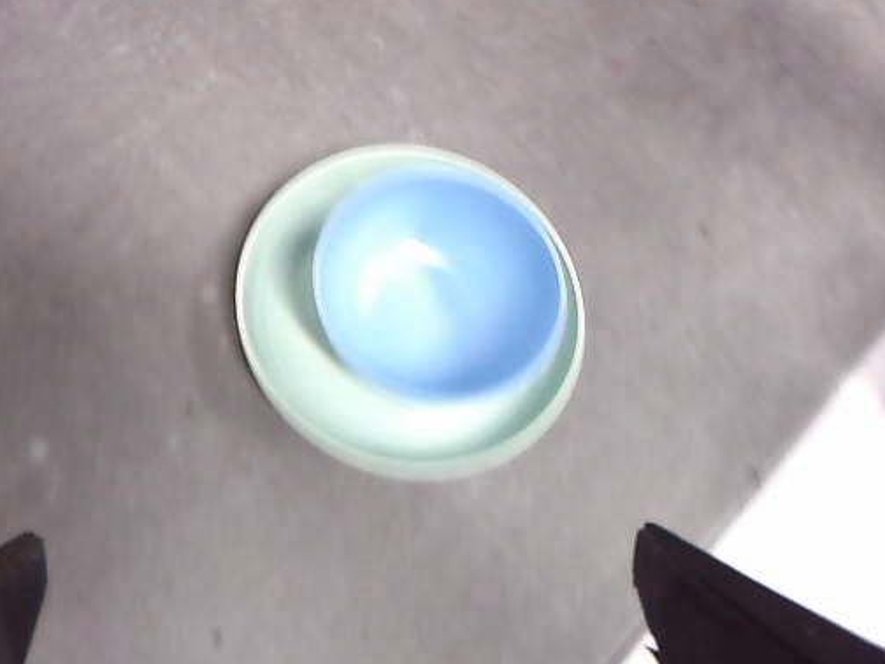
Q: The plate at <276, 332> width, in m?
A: 0.205
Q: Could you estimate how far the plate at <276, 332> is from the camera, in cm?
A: 44.6
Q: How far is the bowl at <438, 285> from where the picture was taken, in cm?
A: 46.9
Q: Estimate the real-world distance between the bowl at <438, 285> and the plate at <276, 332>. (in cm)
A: 10.0
